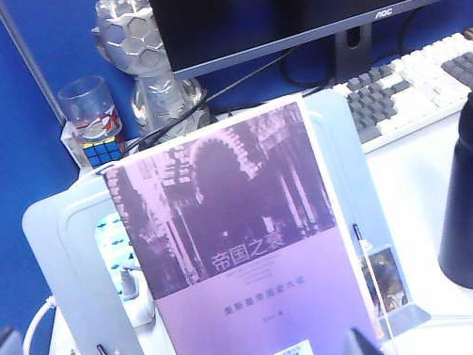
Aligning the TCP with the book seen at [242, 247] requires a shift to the right.
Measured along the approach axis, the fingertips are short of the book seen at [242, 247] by 17.9 centimetres.
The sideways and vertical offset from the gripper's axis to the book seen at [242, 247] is 2.2 centimetres right and 12.6 centimetres down.
